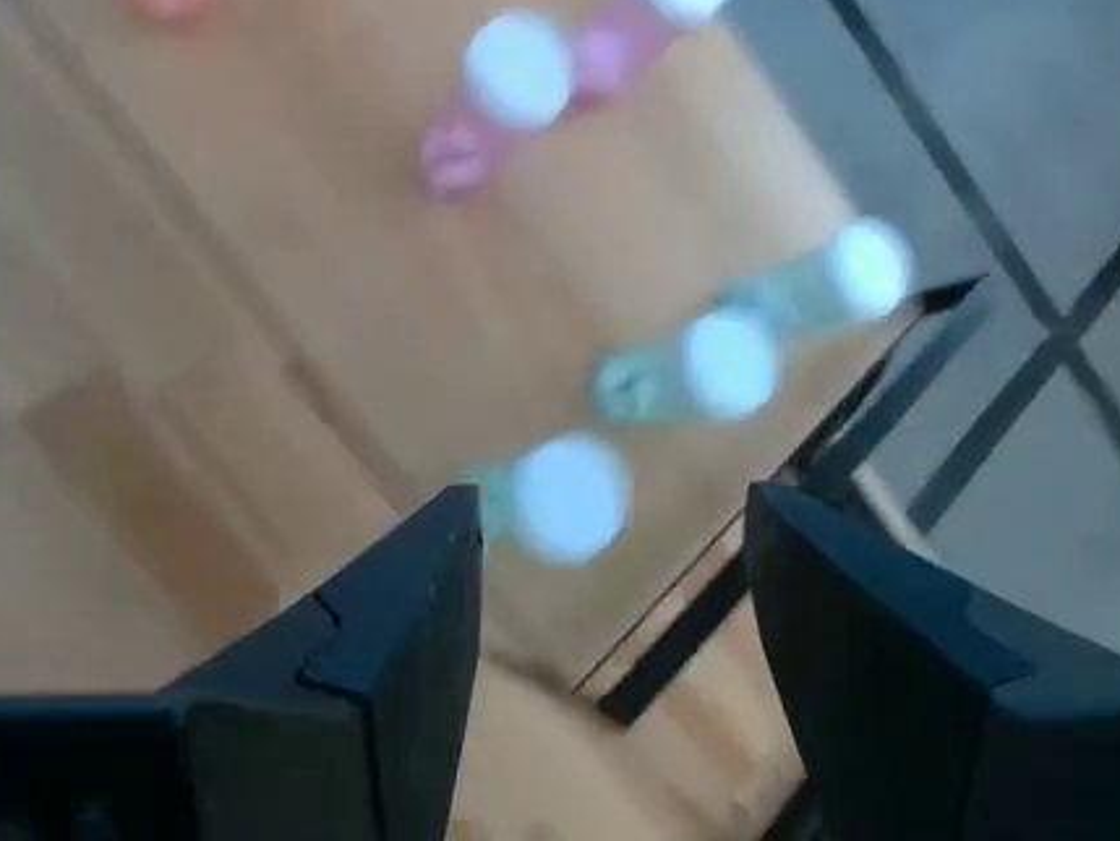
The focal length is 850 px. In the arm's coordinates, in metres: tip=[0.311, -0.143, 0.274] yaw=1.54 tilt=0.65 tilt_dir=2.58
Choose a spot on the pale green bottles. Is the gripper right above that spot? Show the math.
Pale green bottles: pixel (557, 500)
Spot straight below the gripper: (335, 527)
Gap right in the image: about 0.023 m
Gap up in the image: about 0.006 m
Image right, in the arm's axes = (cos(yaw), sin(yaw)) = (cos(1.54), sin(1.54)) = (0.031, 1.000)
Image up, in the arm's axes = (-sin(yaw), cos(yaw)) = (-1.000, 0.031)
Move = gap right * image right + gap up * image up = 0.023 * (0.031, 1.000) + 0.006 * (-1.000, 0.031) = (-0.005, 0.023) m
Goal = tip + move = (0.311, -0.143) + (-0.005, 0.023) = (0.306, -0.120) m
Distance to move = sqrt((-0.005)^2 + 0.023^2) = 0.024 m
Lined up (within 0.02 m)? 0.024 >= 0.02, so no
